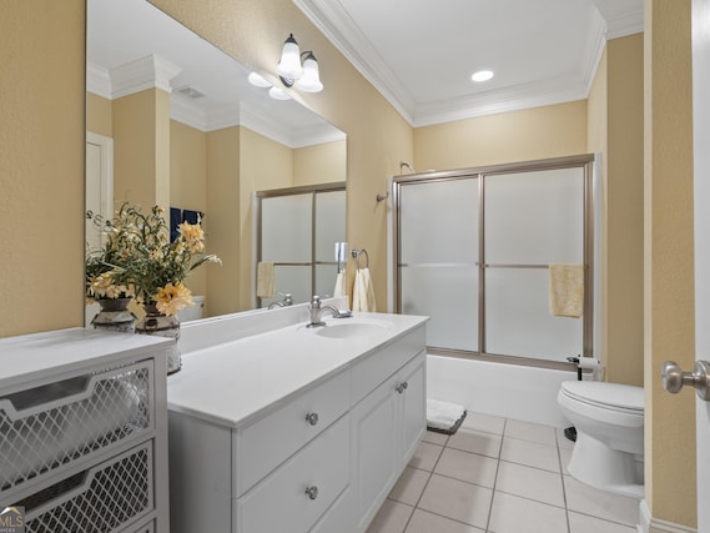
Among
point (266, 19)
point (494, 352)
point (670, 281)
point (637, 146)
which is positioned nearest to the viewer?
point (670, 281)

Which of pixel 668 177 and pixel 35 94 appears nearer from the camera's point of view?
pixel 35 94

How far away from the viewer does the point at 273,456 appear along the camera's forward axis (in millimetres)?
891

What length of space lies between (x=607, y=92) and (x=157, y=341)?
2712 mm

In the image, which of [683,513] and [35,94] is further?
[683,513]

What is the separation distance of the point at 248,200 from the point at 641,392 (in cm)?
225

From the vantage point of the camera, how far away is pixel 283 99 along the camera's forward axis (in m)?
1.80

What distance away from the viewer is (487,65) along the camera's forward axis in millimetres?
2822

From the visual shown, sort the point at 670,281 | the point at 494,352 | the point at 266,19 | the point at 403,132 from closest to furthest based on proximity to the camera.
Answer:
the point at 670,281 < the point at 266,19 < the point at 494,352 < the point at 403,132

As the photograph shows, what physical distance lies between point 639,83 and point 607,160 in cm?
45

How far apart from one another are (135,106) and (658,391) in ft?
6.97

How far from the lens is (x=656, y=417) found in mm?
1458

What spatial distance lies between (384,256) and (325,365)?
78.1 inches

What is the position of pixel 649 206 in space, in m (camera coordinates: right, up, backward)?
(1.16, 0.24, -1.49)

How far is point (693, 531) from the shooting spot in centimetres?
141

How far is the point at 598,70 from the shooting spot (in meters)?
2.60

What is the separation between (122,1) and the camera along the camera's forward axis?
1096mm

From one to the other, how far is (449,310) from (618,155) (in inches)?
60.4

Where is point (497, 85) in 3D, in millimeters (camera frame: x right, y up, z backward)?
(1209, 1543, -3171)

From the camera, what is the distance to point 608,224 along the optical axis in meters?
2.28

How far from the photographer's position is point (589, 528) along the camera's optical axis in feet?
5.12

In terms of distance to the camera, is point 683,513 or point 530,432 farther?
point 530,432

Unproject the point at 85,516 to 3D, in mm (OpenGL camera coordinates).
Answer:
(-493, -456, -657)
